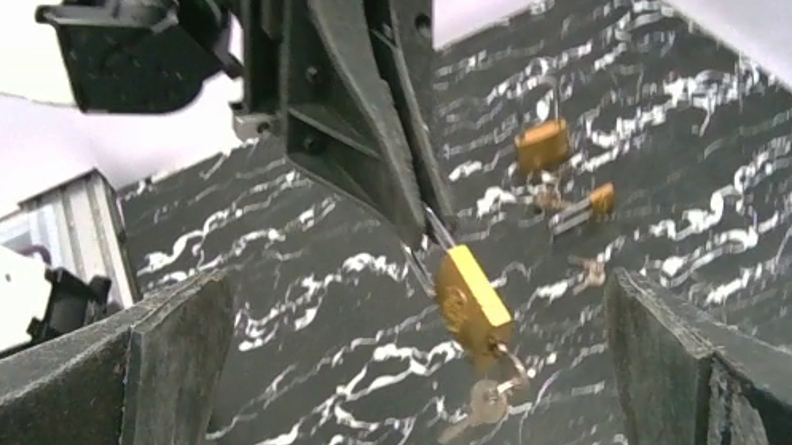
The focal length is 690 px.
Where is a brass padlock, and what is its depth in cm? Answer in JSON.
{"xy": [477, 315], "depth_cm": 21.9}
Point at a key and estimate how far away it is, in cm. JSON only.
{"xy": [486, 413], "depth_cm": 55.0}
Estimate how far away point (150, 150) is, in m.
0.842
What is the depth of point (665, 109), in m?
0.756
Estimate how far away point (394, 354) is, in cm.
61.3
